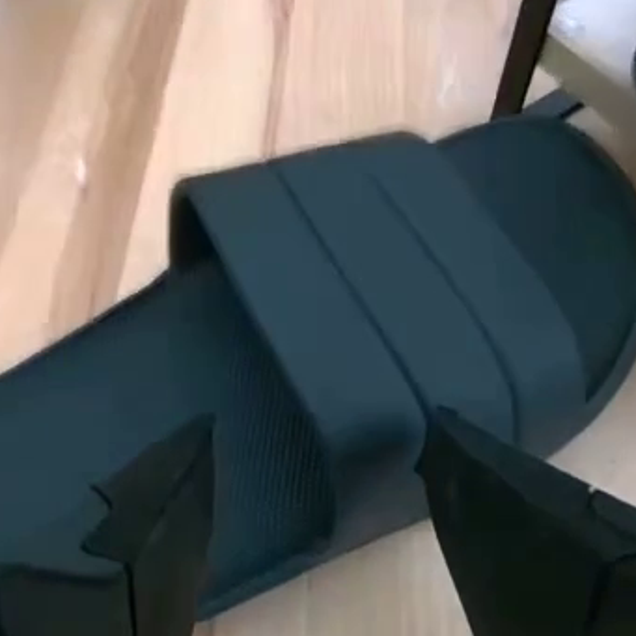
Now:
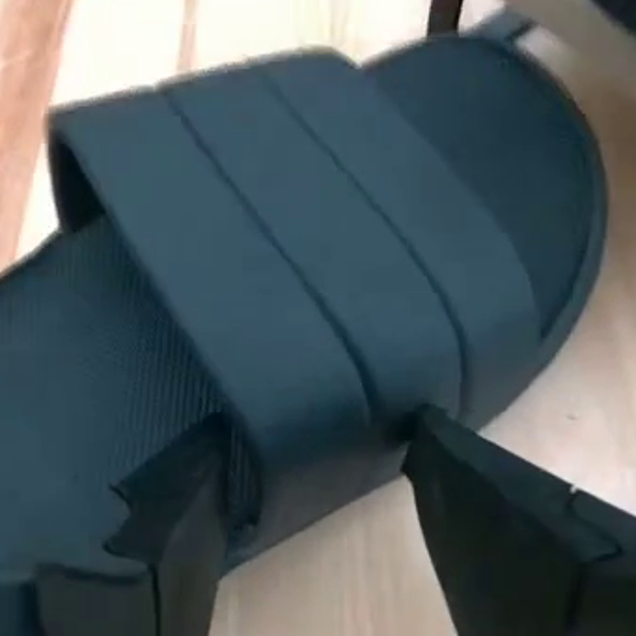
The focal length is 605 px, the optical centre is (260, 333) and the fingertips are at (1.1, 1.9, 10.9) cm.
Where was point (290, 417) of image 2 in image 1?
[359, 438]
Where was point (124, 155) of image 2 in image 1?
[242, 221]
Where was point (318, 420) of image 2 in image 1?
[383, 442]
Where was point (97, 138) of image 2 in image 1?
[218, 202]
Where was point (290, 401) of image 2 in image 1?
[359, 424]
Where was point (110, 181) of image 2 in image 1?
[226, 236]
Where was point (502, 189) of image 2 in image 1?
[560, 261]
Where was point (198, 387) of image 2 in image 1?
[287, 411]
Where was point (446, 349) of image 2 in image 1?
[498, 395]
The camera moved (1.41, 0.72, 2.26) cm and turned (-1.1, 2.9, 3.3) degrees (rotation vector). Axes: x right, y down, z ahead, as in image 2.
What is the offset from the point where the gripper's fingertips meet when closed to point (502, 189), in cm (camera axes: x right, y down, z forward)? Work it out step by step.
Same point in image 1: (560, 261)
Lens distortion: small
With the camera's turn undone = (560, 261) rotated by (1.1, -2.9, -3.3) degrees = (519, 235)
Shift in y = 235 - 189 = 46 px
Pixels from centre = 235 - 333 = -98 px
Depth = (focal length * move down - pixels from centre * move ahead) / shift = (605 * 0.72 - (-98) * 2.26) / 46 = (435.6 - (-221.48)) / 46 = 657.08 / 46 = 14.3 cm
Right of the camera = (x - centre x) * depth / focal length = (502 - 260) * 14.3 / 605 = 5.7 cm
Down from the camera = (y - centre y) * depth / focal length = (189 - 333) * 14.3 / 605 = -3.4 cm
Offset = (right, down, depth) - fingertips = (5.7, -3.4, 14.3) - (1.1, 1.9, 10.9) = (4.6, -5.3, 3.4) cm
Between the fingers? no
